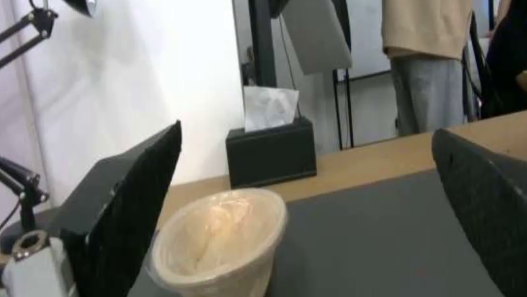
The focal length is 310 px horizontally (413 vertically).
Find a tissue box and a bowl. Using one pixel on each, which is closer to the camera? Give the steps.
Tissue box: pixel (278, 154), depth ≈ 70.9 cm
Bowl: pixel (212, 255), depth ≈ 40.4 cm
Depths: 40.4 < 70.9
Closer: bowl
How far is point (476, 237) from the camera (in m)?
0.100
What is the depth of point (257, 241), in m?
0.408
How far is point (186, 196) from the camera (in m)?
0.759
